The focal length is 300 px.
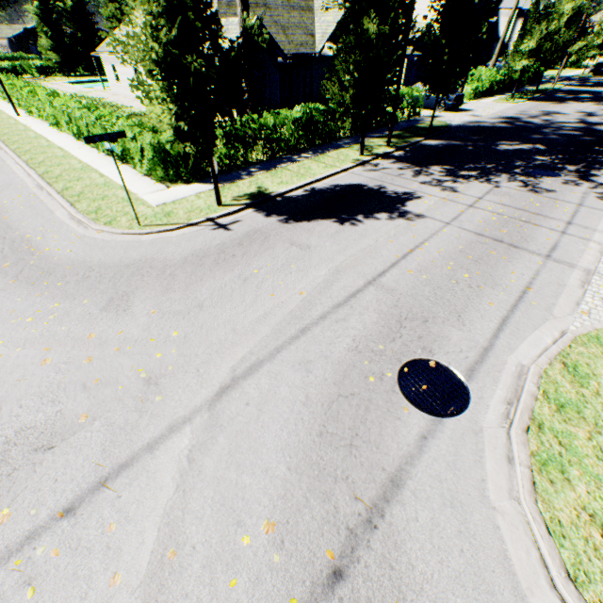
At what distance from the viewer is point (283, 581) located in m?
3.17

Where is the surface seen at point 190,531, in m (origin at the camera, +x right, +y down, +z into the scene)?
(-1.28, 2.67, 3.50)

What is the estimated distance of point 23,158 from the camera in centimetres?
1423

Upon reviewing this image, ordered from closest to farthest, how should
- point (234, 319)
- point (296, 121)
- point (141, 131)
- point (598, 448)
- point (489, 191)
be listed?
1. point (598, 448)
2. point (234, 319)
3. point (489, 191)
4. point (141, 131)
5. point (296, 121)

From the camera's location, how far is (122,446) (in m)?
4.24

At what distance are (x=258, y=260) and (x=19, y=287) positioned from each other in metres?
5.51

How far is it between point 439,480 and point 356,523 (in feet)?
4.03

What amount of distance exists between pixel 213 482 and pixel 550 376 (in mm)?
5494

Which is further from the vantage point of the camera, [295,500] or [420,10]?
[420,10]

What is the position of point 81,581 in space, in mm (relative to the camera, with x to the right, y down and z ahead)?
(-2320, 2956, 3180)

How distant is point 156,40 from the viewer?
22.1ft

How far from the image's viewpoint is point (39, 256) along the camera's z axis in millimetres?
7941

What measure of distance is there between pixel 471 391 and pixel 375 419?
172cm

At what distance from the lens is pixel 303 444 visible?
425 cm

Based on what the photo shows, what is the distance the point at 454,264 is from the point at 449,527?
19.2 feet

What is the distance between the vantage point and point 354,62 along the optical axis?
37.4 ft

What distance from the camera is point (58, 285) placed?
276 inches

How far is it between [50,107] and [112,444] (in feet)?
74.0

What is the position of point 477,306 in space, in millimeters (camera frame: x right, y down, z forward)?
(3747, 111, 6430)

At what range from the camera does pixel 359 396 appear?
15.8 feet

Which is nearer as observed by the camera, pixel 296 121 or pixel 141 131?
pixel 141 131

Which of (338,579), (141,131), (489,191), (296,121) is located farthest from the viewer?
(296,121)

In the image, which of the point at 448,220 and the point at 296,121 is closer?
the point at 448,220
